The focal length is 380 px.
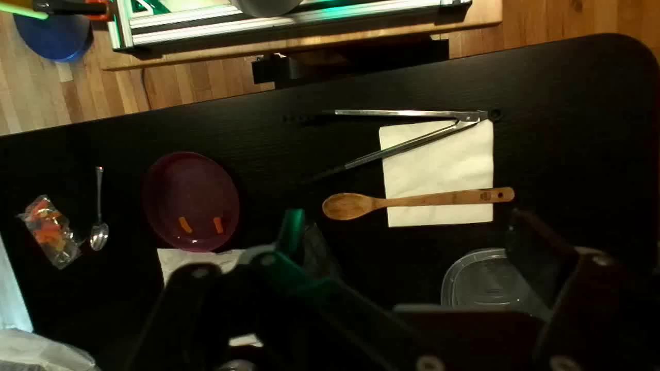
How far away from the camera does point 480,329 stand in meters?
0.09

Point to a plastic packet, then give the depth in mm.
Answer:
(49,232), 748 mm

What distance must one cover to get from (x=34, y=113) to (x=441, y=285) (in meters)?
1.84

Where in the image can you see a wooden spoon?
[417,200]

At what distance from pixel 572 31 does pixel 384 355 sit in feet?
4.57

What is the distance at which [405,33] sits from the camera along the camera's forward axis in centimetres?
52.8

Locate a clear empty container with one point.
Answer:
(480, 277)

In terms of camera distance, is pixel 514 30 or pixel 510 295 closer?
pixel 510 295

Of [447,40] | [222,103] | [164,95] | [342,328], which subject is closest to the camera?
[342,328]

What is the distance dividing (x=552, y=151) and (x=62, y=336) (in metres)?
1.02

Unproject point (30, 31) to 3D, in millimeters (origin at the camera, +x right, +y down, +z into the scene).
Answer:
(-1189, -617, 1495)

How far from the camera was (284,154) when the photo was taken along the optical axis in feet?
2.09

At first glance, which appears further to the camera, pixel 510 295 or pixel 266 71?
pixel 266 71

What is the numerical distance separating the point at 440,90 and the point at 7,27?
188.4cm

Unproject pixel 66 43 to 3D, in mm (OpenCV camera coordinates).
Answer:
(-1041, -566, 1483)

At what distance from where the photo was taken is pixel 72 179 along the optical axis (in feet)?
2.39

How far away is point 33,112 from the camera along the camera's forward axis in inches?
64.49

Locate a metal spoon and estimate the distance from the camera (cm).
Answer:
(99, 211), 72.8 cm

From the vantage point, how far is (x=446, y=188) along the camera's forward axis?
0.60 metres

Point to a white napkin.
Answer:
(439, 170)

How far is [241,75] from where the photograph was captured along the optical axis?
1377 mm

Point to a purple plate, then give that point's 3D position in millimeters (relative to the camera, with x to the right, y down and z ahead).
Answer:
[191,181], at (-254, -11, 681)

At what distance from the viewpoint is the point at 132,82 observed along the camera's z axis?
148.7 centimetres
